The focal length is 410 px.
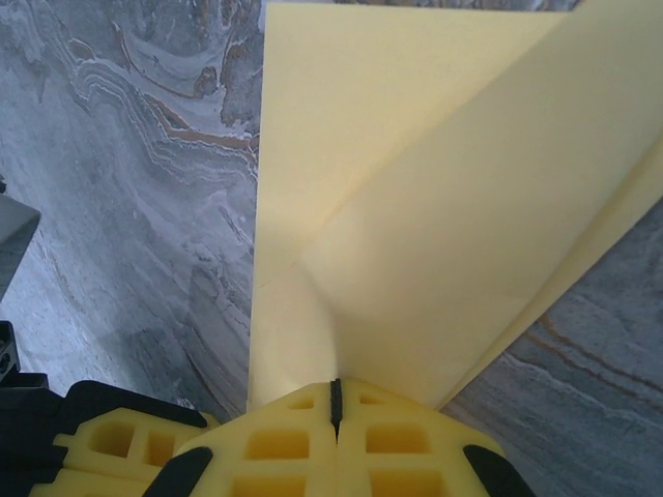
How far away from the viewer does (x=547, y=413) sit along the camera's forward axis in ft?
0.23

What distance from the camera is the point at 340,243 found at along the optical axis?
8.5 cm

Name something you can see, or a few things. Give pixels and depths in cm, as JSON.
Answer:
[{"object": "paper plane", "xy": [414, 207], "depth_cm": 7.4}]

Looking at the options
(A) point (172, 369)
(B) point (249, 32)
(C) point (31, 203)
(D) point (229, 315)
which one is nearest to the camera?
(B) point (249, 32)

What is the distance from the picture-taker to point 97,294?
166mm

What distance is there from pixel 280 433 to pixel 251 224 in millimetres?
51

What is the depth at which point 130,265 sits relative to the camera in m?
0.14

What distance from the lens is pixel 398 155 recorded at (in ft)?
0.24

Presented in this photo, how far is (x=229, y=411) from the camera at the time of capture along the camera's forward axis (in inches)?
4.99

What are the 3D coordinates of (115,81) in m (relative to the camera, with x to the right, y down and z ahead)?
(-0.068, -0.052, 0.125)

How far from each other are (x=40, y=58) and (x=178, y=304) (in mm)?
110

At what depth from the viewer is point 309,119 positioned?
0.278 feet

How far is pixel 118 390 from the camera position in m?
0.12

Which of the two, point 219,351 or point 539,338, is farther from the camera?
point 219,351

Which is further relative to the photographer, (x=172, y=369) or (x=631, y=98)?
(x=172, y=369)

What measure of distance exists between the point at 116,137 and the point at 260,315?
0.08m

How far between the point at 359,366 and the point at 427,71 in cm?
6.0

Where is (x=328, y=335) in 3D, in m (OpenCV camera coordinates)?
(-0.001, 0.020, 0.092)
